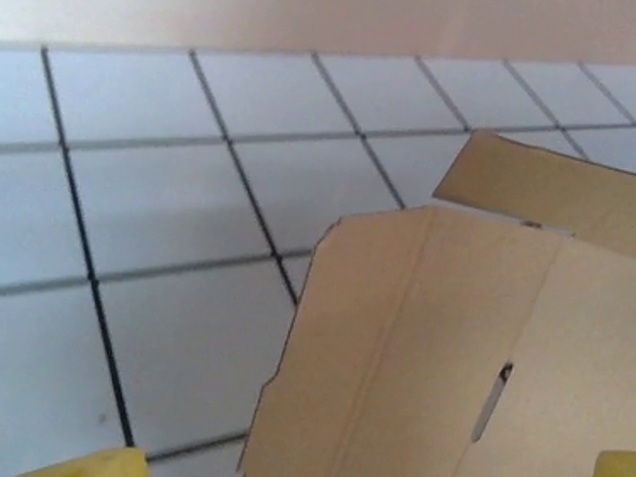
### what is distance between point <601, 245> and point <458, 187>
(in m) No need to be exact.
0.06 m.

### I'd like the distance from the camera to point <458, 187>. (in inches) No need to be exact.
8 in.

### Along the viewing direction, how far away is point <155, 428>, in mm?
300 mm.

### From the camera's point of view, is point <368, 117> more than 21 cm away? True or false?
True.

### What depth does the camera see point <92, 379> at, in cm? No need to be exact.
31 cm.

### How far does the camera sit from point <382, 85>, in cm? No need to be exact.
54 cm.

